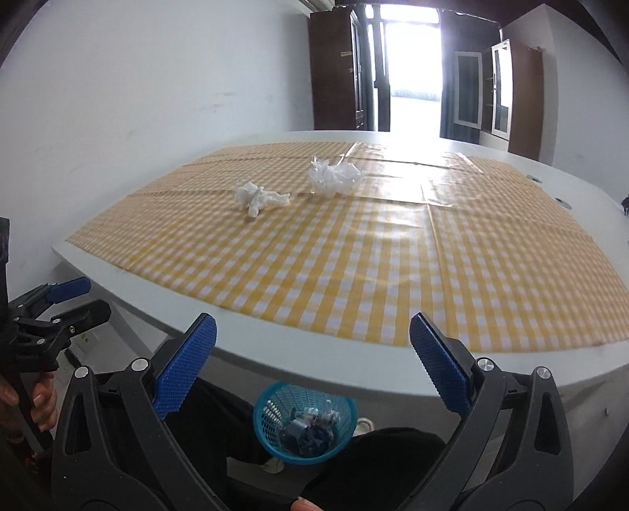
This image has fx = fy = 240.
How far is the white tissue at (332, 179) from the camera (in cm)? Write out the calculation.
True span ≈ 8.0 cm
Edge pixels: (308, 175), (356, 183)
Span in the image = sqrt((356 - 308)^2 + (183 - 175)^2) = 49 px
Depth = focal length * true span / span in the image = 240 * 8.0 / 49 = 39.2 cm
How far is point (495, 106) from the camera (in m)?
1.696
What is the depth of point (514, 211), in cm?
32.7
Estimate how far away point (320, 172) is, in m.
0.364
